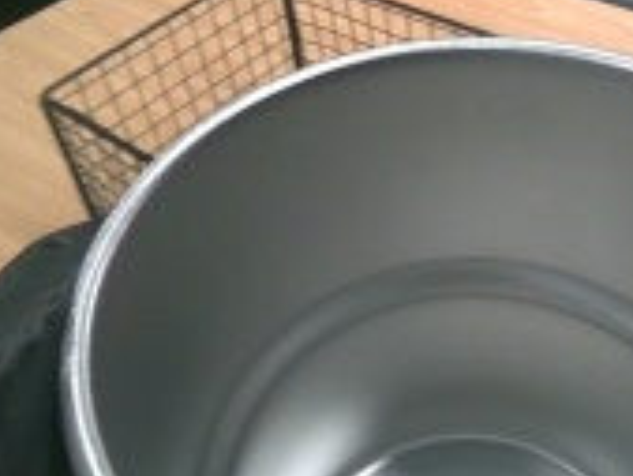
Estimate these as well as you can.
What's the 3D distance the basket near (219, 61) to the cup near (500, 384), in centimetres? Number only.

40.9

Which one's nearer, the cup near (500, 384) or the basket near (219, 61)?

cup

i need the depth for pixel (417, 110)
[centimetres] Number only.

10.2

Which one's nearer, pixel (61, 20) or pixel (556, 451)?

pixel (556, 451)

what depth is pixel (312, 241) at
[centimetres] Number only.

10.7

Which lies at the greater depth: pixel (177, 365) or pixel (488, 211)?

pixel (488, 211)

